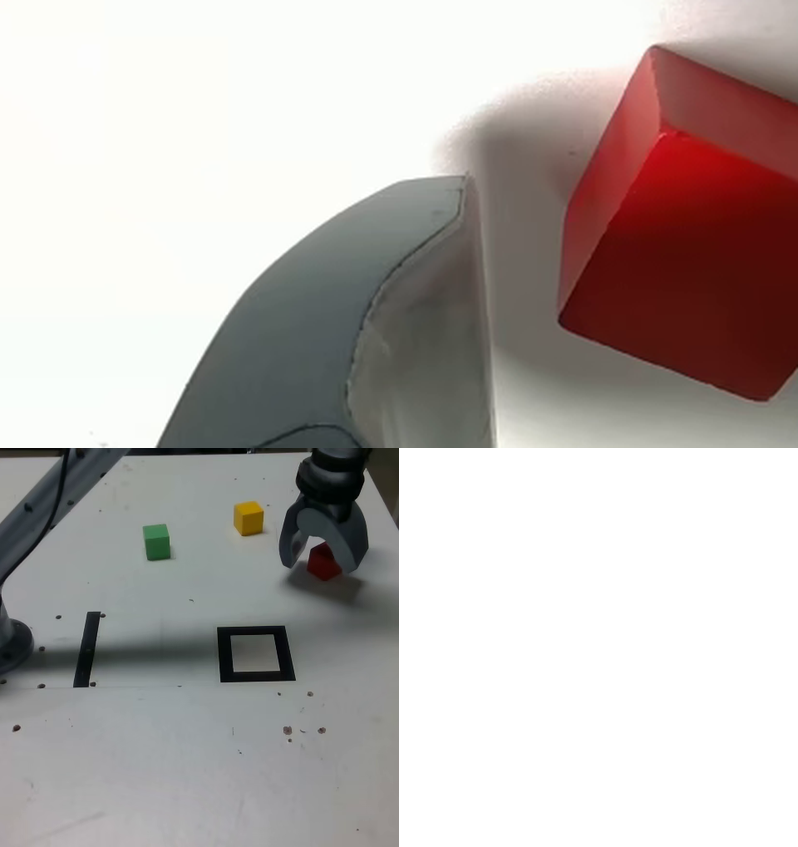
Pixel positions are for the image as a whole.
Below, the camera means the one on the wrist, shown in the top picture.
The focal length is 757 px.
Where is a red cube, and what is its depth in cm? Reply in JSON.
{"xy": [727, 223], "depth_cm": 11.3}
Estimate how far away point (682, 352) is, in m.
0.126
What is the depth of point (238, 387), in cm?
8.1
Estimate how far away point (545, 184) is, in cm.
15.9
